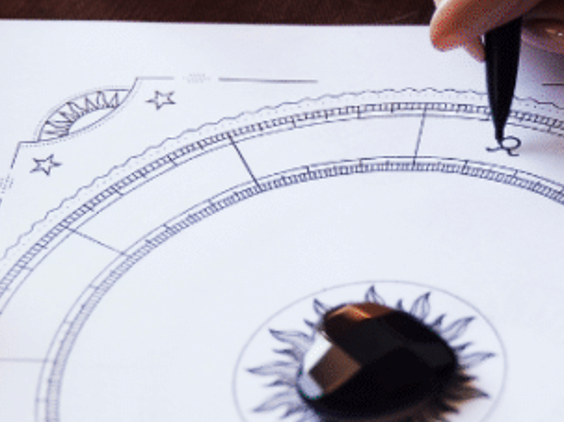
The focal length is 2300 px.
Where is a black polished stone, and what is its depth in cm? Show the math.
Pixel: (373, 363)
Edge pixels: (300, 374), (453, 352)
Size in the image = sqrt((453 - 300)^2 + (374 - 352)^2) = 155 px
Real size ≈ 2.7 cm
Depth = focal length * real size / size in the image = 2300 * 2.7 / 155 = 40.1 cm
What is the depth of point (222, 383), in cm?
40.9
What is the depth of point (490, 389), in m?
0.403
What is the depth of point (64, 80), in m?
0.467
